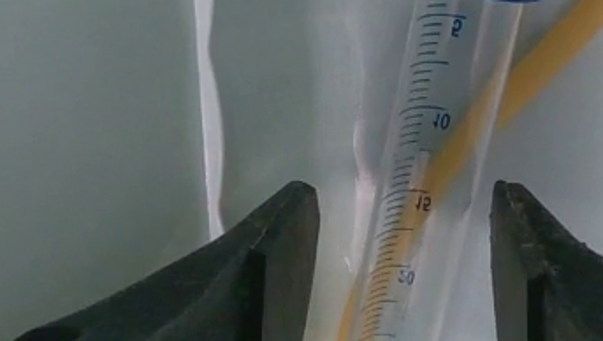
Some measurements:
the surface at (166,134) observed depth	19.8 centimetres
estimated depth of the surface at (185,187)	20.3 centimetres
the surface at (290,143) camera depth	18.2 centimetres
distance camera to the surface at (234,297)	9.5 centimetres
